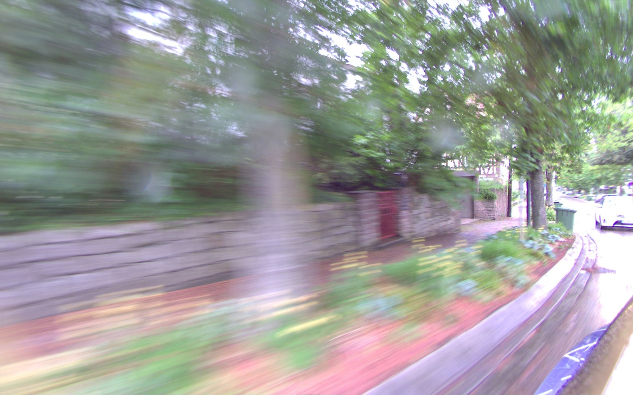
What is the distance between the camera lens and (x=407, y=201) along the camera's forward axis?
9993 mm

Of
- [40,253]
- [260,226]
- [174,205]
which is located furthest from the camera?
[260,226]

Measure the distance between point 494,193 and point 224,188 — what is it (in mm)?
17839

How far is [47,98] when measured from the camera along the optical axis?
173 cm

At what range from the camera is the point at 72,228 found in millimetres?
4066

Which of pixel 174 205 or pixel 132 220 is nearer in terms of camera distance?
pixel 132 220

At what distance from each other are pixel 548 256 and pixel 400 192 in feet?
13.3

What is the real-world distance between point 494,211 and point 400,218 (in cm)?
1239

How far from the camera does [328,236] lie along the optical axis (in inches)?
298

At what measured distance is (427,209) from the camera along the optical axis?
11.1 m

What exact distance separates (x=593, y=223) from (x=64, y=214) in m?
21.8

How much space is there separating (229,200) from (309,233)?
1.95m

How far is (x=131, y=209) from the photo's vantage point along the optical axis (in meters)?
4.69

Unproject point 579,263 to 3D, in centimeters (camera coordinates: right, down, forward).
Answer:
(588, 148, 719)

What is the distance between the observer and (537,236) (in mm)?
8263

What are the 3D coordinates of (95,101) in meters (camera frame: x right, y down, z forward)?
(-1.24, -0.51, 1.87)

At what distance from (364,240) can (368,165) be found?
3.72 m

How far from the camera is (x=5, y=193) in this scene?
378 centimetres

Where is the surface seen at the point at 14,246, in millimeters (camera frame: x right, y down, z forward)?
(-3349, 568, 3678)

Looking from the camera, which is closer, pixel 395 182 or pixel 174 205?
pixel 174 205

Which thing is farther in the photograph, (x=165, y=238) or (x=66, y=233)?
(x=165, y=238)

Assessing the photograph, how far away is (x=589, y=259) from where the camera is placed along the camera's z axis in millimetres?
7811

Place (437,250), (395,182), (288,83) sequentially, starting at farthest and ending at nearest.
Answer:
(395,182) → (437,250) → (288,83)
